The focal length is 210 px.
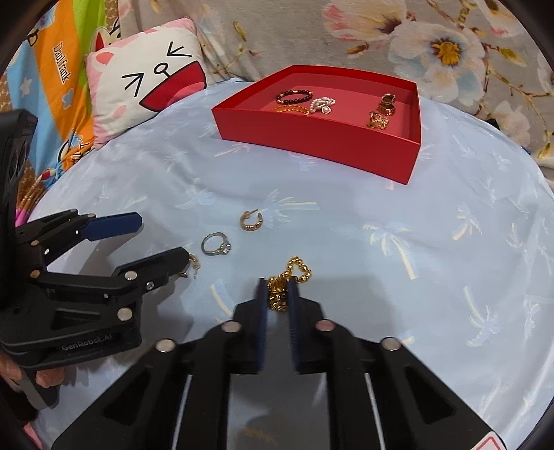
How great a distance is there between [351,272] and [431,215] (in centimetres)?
9.9

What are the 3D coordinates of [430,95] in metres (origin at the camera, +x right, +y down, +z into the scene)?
(0.335, -0.303, 0.308)

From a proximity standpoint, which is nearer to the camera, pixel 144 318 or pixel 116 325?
pixel 116 325

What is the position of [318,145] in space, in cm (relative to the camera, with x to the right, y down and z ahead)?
(4.0, -8.9, 20.3)

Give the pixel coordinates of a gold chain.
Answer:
[298,268]

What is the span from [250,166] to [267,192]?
0.160 ft

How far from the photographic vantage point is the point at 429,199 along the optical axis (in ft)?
0.543

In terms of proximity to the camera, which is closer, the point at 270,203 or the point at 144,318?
the point at 144,318

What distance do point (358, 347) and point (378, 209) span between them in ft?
0.419

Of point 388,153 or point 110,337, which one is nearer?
point 110,337

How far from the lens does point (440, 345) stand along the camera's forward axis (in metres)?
0.090

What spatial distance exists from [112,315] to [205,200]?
0.449ft

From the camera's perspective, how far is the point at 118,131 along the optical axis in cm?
38.5

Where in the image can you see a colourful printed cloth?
[52, 69]

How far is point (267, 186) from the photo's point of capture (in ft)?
0.632

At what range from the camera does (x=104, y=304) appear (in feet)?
0.234

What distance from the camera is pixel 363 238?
0.147m

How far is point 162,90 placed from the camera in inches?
15.18

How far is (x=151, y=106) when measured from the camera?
0.395 m
